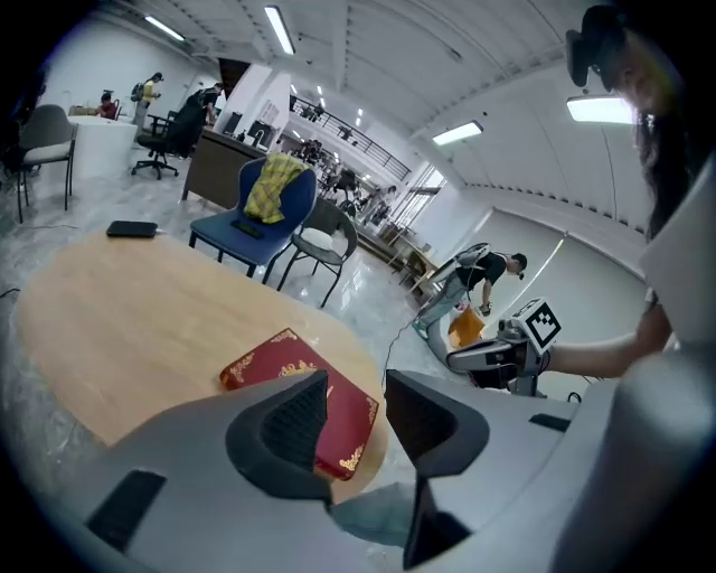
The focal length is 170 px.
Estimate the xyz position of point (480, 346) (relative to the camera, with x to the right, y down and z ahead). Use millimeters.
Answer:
(212, 99, 246)

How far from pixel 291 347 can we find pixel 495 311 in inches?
112.24

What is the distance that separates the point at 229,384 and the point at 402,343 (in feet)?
5.22

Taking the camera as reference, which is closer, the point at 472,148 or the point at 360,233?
the point at 472,148

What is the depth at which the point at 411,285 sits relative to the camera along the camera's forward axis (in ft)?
10.71

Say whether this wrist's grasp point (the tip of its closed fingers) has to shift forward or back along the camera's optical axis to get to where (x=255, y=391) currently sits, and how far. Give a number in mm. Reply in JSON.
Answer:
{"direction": "back", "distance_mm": 48}

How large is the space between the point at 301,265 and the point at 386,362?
1.18m

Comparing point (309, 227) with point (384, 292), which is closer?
point (309, 227)

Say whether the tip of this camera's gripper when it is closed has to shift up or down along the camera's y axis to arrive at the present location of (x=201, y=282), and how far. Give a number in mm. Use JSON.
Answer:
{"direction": "up", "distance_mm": 70}

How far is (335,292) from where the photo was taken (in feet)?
5.31

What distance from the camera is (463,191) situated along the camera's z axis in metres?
3.35

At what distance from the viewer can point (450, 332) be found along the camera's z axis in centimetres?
187.9

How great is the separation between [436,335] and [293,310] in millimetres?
1759

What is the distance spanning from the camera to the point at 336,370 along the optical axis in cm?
35.0

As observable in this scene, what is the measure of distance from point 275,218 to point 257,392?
0.99 m

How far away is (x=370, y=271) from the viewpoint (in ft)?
9.07

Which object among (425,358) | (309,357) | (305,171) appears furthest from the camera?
(425,358)

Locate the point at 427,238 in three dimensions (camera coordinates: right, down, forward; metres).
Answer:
(1.730, -1.235, 3.888)

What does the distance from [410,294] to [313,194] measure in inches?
100.36

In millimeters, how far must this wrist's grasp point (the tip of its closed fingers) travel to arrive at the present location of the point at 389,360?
1321

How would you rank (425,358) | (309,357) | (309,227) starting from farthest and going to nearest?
(425,358) → (309,227) → (309,357)

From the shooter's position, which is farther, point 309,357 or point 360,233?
point 360,233

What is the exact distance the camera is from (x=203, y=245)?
100.1 cm

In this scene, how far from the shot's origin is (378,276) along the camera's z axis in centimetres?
277.7

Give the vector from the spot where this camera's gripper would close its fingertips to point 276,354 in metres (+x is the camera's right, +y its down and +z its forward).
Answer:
(-0.165, 0.073, 0.189)

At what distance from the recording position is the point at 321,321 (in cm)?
52.3

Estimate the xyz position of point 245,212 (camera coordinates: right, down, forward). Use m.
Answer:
(-0.598, -0.413, 0.763)
